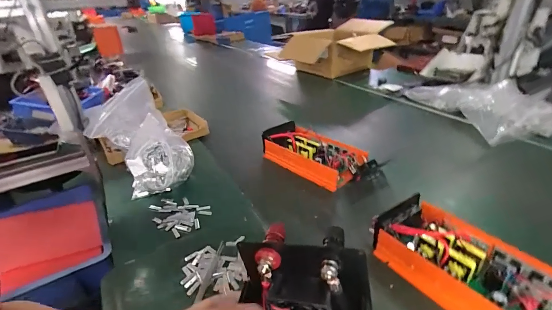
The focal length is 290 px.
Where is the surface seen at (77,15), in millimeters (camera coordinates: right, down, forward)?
(-1486, -1042, 2205)

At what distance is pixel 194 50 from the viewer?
8.185 ft

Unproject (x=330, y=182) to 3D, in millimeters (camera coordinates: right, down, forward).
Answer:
(133, 68, 722)

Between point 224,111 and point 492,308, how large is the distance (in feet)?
5.59

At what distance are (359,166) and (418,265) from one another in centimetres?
31.1

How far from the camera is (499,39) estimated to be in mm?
1048

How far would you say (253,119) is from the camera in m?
1.84

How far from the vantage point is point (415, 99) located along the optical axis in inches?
45.54

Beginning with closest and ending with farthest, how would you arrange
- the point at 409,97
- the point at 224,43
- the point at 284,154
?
1. the point at 284,154
2. the point at 409,97
3. the point at 224,43

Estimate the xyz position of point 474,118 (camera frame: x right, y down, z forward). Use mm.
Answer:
(609, -112, 901)

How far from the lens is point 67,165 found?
88.7 cm

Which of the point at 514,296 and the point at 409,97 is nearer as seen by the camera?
the point at 514,296

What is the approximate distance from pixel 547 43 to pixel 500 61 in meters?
0.47

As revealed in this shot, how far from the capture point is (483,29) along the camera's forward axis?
1212 mm

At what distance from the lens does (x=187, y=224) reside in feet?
2.00

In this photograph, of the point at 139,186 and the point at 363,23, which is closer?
the point at 139,186

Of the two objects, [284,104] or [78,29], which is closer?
[284,104]

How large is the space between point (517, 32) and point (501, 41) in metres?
0.05

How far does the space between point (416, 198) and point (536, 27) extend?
3.436ft

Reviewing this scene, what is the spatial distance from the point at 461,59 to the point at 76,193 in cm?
155.3

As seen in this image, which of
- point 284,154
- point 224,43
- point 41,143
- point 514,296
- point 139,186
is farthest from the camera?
point 224,43

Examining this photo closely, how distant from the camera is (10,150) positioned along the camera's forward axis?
87.9 centimetres

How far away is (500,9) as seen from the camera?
3.598 ft
